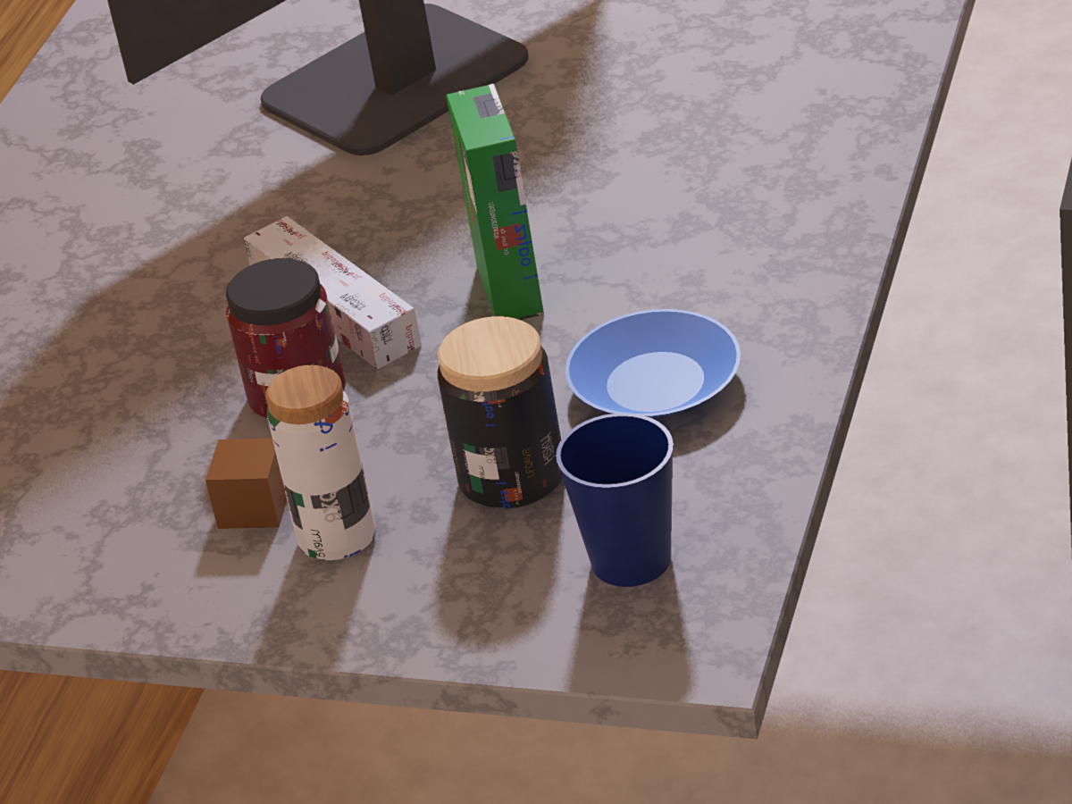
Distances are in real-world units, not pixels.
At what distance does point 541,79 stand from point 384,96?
148mm

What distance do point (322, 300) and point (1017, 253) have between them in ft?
5.738

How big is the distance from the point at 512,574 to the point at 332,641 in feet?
0.476

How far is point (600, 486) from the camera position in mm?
2165

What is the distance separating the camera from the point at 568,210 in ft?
8.678

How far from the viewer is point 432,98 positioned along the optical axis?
280.5 centimetres

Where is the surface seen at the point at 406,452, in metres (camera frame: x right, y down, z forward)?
(-0.103, 0.040, 2.402)

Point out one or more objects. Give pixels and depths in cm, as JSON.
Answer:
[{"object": "cube", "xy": [246, 484], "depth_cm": 232.5}, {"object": "plate", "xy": [652, 363], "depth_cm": 244.5}]

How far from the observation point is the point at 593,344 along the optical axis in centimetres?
245.0

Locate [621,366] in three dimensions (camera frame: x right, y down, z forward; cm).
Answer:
(6.9, -2.9, 244.7)

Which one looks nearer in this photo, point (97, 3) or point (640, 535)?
point (640, 535)

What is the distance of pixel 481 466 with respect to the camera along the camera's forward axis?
7.548 feet

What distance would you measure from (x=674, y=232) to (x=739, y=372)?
21.4 centimetres

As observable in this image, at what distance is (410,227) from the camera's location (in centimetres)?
265.8

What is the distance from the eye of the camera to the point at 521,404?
2.266 metres

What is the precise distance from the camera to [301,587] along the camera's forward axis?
228.7 cm

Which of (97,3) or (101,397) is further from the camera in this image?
(97,3)

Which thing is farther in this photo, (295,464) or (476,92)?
(476,92)
